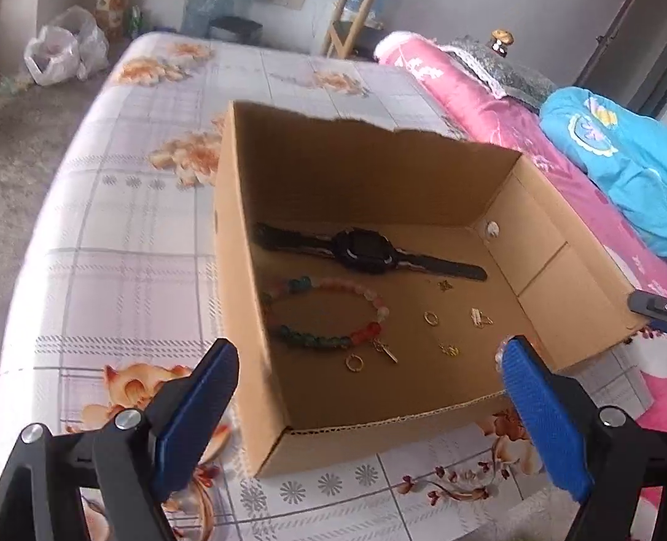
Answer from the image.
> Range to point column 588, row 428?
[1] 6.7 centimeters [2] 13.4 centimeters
[1] 6.7 centimeters
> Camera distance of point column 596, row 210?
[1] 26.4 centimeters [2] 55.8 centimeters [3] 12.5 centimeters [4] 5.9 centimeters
[2] 55.8 centimeters
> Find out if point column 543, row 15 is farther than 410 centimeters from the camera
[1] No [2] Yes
[1] No
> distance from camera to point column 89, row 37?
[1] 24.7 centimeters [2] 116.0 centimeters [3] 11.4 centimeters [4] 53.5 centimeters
[2] 116.0 centimeters
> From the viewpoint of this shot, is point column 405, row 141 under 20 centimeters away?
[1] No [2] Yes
[1] No
